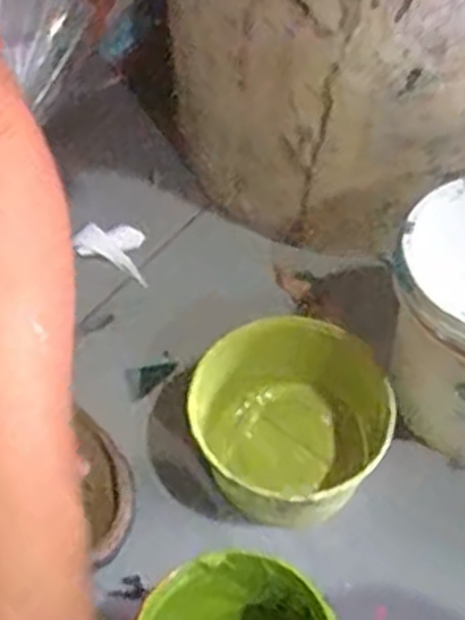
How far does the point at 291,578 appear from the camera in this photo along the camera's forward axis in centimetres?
42.0

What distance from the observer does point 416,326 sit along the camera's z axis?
48.5 cm

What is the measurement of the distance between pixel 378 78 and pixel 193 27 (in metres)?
0.133

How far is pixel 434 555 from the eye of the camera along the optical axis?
52.1 centimetres

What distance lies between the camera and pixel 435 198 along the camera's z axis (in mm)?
517

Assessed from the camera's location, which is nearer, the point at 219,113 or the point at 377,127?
the point at 377,127

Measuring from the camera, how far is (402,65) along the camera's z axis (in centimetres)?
50.9

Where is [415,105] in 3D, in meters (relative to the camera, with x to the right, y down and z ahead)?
(0.111, -0.124, 0.538)

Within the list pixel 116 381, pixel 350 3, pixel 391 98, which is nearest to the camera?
pixel 350 3

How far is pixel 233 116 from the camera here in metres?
0.598

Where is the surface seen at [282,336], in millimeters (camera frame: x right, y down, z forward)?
(29, 15, 541)

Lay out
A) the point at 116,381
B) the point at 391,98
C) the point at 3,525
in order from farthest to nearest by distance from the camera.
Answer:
1. the point at 116,381
2. the point at 391,98
3. the point at 3,525

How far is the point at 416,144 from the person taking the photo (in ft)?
1.869

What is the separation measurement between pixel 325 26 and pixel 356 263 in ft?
0.687

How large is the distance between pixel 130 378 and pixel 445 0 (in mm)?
303

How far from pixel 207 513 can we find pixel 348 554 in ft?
0.270

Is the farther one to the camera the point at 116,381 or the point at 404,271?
the point at 116,381

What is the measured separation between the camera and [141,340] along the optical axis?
2.014ft

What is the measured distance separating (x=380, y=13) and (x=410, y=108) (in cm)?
7.8

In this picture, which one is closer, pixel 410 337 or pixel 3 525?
pixel 3 525

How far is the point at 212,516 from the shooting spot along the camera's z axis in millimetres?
540

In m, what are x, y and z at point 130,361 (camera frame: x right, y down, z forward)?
(-0.066, 0.032, 0.604)

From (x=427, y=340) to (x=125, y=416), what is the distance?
0.647 feet
